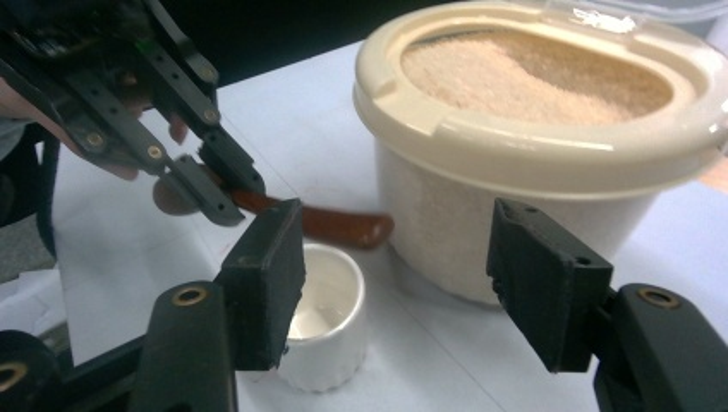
The surface at column 481, row 150 sits 15.6cm from the camera.
Of the surface at column 586, row 378 and the surface at column 704, row 208, the one nearer the lens is the surface at column 586, row 378.
The distance from the surface at column 361, row 253 to the surface at column 704, row 208 is 29.8cm.
The distance from the camera to the surface at column 127, row 366 is 6.2cm.
